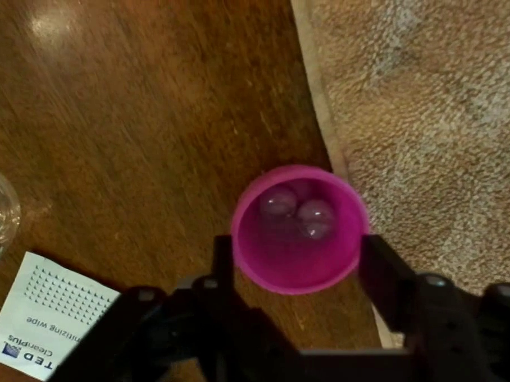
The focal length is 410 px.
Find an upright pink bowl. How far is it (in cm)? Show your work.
Pixel: (286, 258)
Opposite edges: (278, 293), (319, 168)
Apparent span = sqrt((319 - 278)^2 + (293 - 168)^2) = 132 px
Physical span ≈ 6.2 cm
Depth = focal length * physical span / apparent span = 410 * 6.2 / 132 = 19.3 cm
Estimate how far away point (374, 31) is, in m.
0.172
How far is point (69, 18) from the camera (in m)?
0.176
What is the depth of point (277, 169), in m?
0.196
